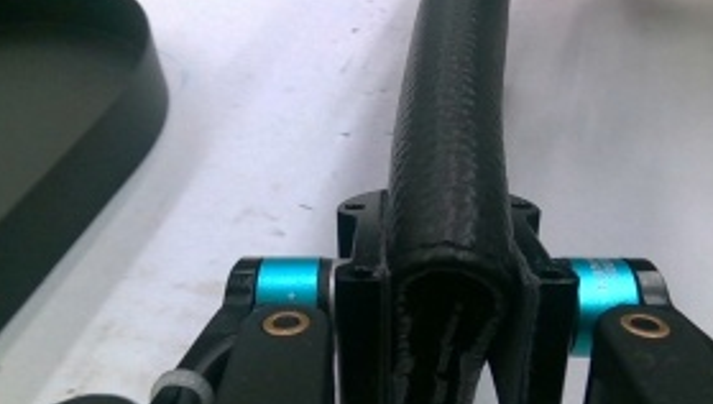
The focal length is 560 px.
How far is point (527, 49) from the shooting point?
0.27 meters

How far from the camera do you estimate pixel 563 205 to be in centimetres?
20.2

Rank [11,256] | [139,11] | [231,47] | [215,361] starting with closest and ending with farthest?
1. [215,361]
2. [11,256]
3. [139,11]
4. [231,47]

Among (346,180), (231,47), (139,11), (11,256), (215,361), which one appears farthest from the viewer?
(231,47)

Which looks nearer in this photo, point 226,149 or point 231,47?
point 226,149

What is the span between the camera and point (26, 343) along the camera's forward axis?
0.550ft

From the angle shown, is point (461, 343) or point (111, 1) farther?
point (111, 1)

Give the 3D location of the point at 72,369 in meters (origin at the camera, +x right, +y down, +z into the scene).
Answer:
(-0.082, 0.049, 0.162)

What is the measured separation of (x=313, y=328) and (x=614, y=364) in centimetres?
3.8

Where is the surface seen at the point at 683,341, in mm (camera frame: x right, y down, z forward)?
(41, 18, 67)

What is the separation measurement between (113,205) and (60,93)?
77 mm

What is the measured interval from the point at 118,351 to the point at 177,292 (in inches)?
0.97

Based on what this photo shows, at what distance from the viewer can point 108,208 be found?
8.03 inches

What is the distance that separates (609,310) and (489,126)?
39mm

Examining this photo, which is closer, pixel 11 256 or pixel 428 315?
pixel 428 315

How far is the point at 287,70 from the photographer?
26.1 cm

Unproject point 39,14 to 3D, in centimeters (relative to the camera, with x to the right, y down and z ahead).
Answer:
(-15.0, -8.9, 27.6)

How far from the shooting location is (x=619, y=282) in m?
0.08

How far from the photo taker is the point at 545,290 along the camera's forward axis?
76 mm

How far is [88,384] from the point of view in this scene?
0.520 ft

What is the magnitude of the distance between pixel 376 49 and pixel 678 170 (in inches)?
5.68

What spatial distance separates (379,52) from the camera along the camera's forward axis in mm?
270

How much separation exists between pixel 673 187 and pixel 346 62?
0.496 ft
